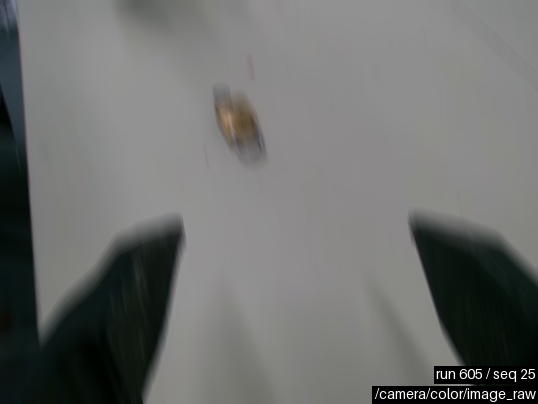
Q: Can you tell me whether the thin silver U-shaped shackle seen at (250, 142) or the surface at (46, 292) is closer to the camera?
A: The surface at (46, 292)
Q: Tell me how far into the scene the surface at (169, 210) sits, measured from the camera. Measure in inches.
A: Around 7.6 inches
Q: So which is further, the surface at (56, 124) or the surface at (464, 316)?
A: The surface at (56, 124)
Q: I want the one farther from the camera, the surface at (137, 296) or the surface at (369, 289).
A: The surface at (369, 289)
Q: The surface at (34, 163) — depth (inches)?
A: Around 8.2 inches
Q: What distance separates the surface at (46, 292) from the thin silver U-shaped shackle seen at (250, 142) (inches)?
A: Around 5.7 inches
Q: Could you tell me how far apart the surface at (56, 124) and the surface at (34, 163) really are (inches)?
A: Around 1.3 inches
